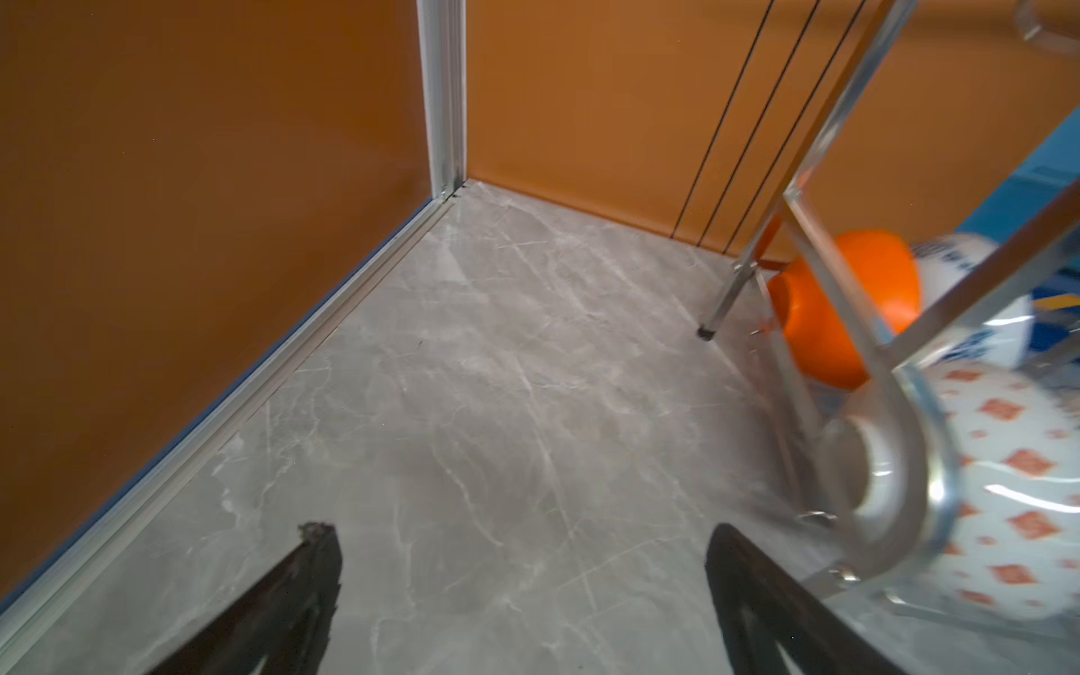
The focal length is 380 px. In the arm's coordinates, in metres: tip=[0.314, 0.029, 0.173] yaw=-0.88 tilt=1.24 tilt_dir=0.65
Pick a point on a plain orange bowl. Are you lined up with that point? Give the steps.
Plain orange bowl: pixel (875, 251)
Where the gripper would land if it went straight down: (490, 647)
Offset right in the image ≈ 0.234 m
Offset up in the image ≈ 0.175 m
Image right, in the arm's axes = (cos(yaw), sin(yaw)) = (cos(-0.88), sin(-0.88)) = (0.637, -0.771)
Image up, in the arm's axes = (-sin(yaw), cos(yaw)) = (0.771, 0.637)
Move = offset right × image right + offset up × image up = 0.234 × (0.637, -0.771) + 0.175 × (0.771, 0.637) = (0.284, -0.069) m
Goal = tip + move = (0.314, 0.029) + (0.284, -0.069) = (0.598, -0.040) m
Length of the move = √(0.284² + (-0.069)²) = 0.292 m
Lined up (within 0.02 m)? 0.292 ≥ 0.02, so no
